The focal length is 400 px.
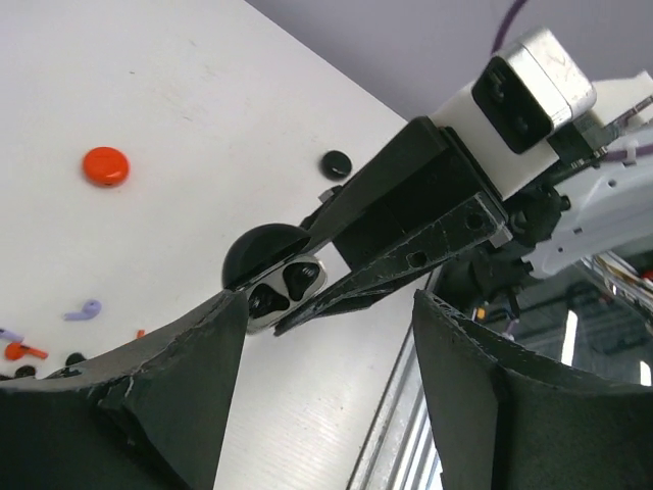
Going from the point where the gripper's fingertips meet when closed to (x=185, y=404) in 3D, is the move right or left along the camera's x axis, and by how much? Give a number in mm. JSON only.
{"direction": "left", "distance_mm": 33}

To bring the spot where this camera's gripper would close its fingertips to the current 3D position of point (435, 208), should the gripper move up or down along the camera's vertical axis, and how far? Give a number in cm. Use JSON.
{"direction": "up", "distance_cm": 4.0}

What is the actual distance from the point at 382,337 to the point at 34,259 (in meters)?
0.404

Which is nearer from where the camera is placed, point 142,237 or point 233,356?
point 233,356

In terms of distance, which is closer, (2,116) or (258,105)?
(2,116)

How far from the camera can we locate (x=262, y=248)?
16.6cm

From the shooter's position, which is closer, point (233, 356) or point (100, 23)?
point (233, 356)

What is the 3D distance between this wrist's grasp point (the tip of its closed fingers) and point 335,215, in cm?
6.5

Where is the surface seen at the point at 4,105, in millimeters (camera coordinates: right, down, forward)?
(-372, -165, 457)

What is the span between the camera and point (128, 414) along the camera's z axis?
6.8 centimetres

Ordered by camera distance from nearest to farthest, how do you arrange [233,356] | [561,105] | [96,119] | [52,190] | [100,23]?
[233,356], [561,105], [52,190], [96,119], [100,23]

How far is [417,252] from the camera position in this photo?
0.665ft

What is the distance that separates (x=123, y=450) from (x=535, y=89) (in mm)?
181

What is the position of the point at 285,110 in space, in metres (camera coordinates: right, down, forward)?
(-0.066, -0.217, 0.627)

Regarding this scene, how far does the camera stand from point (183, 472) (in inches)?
3.60

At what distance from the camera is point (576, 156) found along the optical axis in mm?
178

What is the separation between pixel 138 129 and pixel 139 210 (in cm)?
12.0

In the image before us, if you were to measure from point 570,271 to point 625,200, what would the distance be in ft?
1.822

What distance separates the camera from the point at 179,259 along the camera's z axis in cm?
46.2

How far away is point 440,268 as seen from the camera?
24.01 inches

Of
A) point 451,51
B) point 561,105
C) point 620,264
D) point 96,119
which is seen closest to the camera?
point 561,105

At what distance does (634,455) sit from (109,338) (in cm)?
44.3

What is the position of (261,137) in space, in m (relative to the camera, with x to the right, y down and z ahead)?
(-0.096, -0.164, 0.586)

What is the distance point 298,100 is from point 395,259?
516 millimetres

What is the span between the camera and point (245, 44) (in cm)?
65.5

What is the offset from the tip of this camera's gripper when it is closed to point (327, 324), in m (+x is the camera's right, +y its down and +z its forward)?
(0.000, 0.076, 0.352)

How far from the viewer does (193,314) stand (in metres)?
0.115
